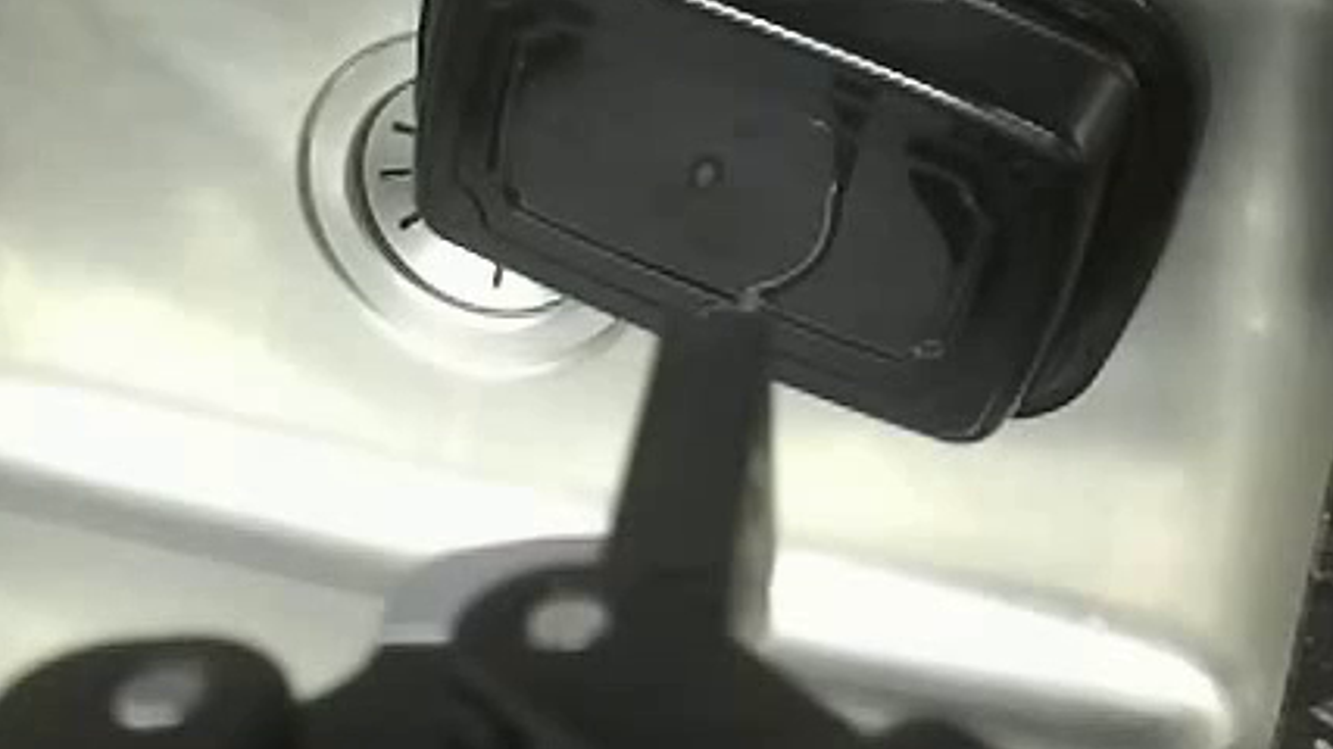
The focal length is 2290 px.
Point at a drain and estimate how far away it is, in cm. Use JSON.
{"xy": [476, 310], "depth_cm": 72.9}
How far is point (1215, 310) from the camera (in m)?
0.670
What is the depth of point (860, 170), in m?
0.636
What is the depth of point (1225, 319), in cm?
67.1
